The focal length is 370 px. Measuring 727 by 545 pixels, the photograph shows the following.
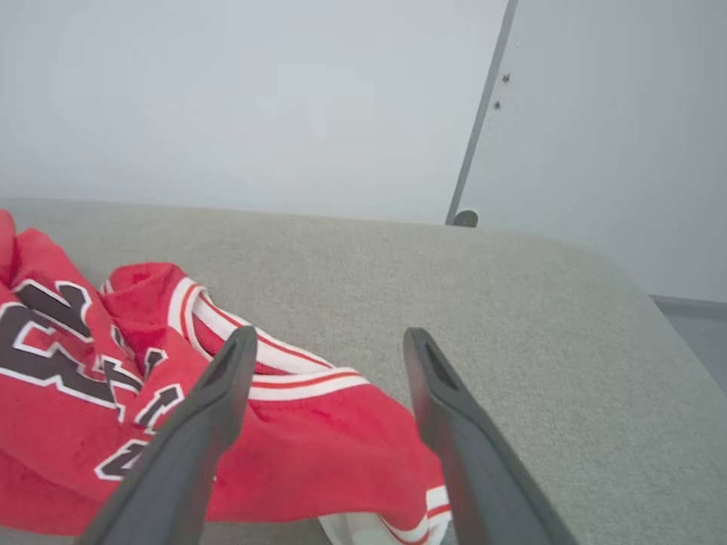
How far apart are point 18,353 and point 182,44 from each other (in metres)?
0.456

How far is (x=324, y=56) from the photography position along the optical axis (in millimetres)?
492

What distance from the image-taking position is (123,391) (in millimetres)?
171

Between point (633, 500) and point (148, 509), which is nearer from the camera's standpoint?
point (148, 509)

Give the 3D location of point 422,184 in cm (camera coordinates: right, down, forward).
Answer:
(9.4, -14.2, 62.4)

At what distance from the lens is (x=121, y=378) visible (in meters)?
0.173

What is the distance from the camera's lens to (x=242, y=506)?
147mm

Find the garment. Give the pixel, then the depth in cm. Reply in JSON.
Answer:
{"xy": [31, 378], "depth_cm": 16.9}

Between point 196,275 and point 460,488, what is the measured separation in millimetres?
305

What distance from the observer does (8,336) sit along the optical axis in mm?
173

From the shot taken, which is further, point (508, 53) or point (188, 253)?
point (508, 53)

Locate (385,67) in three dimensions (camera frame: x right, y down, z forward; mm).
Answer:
(28, -273, 506)

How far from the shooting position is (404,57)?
1.640 ft

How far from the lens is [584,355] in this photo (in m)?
0.317

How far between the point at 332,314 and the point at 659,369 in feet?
0.873

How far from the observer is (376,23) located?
0.472m

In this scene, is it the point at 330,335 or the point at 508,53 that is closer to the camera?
the point at 330,335

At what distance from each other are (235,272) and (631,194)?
0.705 metres
